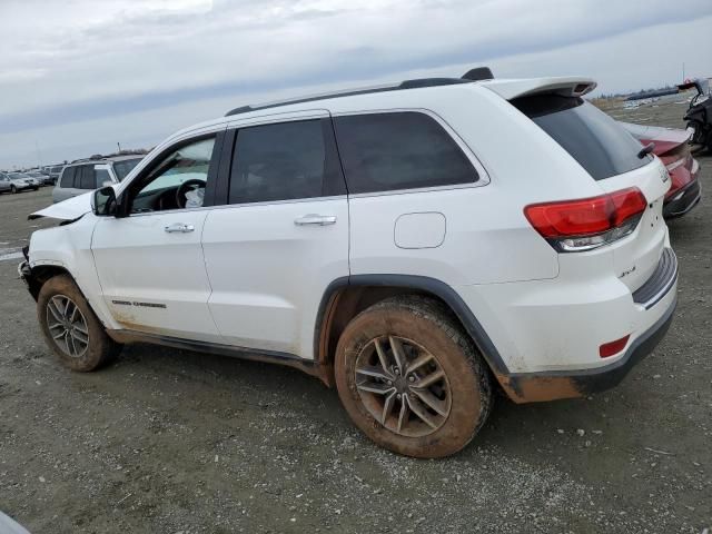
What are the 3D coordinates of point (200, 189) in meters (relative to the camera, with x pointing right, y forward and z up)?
(-1.02, 3.91, 0.51)

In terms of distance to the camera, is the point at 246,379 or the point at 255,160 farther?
the point at 246,379

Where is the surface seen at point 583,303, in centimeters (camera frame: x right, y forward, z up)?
(97, 254, -15)

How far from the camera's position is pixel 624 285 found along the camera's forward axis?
265 cm

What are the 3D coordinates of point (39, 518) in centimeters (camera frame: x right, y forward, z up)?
(-161, 303, -128)

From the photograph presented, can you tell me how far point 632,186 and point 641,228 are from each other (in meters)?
0.22

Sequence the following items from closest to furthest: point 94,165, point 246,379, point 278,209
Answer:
1. point 278,209
2. point 246,379
3. point 94,165

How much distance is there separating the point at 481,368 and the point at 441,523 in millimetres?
732

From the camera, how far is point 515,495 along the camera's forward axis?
2.81m

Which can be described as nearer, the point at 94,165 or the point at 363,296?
the point at 363,296

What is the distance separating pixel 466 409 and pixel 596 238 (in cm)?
102

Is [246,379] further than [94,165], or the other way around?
[94,165]

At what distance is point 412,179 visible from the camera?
9.55ft

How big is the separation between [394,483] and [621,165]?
194 cm

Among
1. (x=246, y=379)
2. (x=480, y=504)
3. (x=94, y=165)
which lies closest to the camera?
(x=480, y=504)

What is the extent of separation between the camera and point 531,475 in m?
2.95

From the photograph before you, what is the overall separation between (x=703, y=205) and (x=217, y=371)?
6.59 meters

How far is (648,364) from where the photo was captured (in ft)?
12.8

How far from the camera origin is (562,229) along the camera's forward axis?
8.29ft

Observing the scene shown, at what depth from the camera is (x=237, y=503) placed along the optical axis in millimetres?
2971

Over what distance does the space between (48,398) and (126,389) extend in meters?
0.58

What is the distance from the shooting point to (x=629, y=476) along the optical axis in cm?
284

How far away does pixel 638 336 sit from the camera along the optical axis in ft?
8.97
